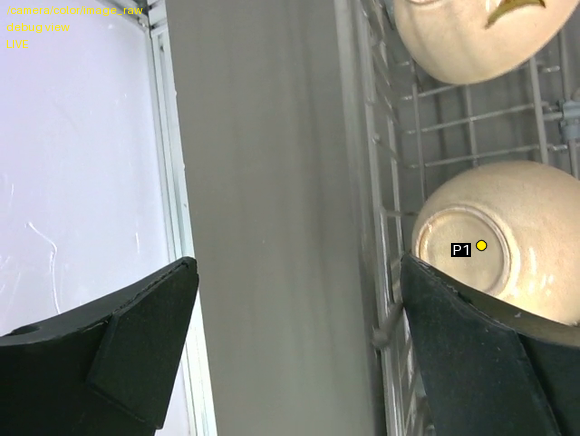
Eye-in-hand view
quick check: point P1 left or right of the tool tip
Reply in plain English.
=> Hmm, right.
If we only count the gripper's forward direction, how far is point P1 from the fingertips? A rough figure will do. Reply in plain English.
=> Point P1: 5 cm.
